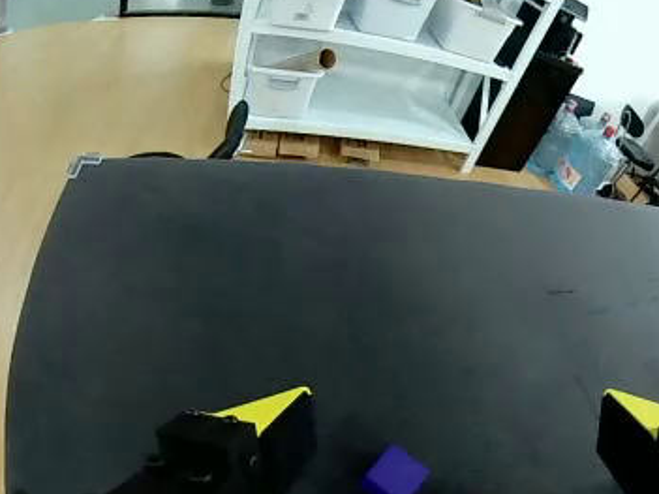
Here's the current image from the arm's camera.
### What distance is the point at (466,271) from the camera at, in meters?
Estimated at 0.384 m.

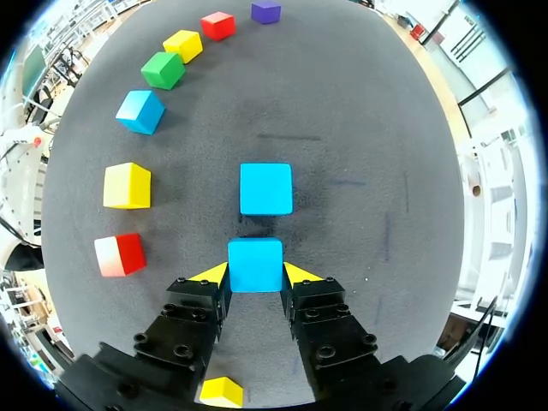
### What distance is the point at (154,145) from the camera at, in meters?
Estimated at 0.133 m.

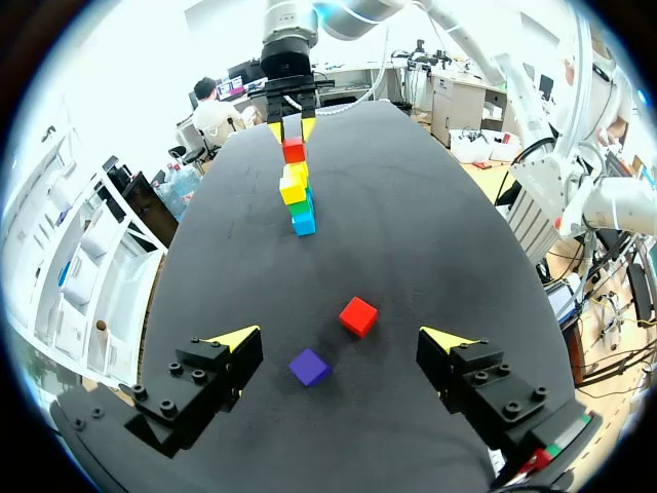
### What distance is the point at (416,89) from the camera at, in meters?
Estimated at 2.083 m.

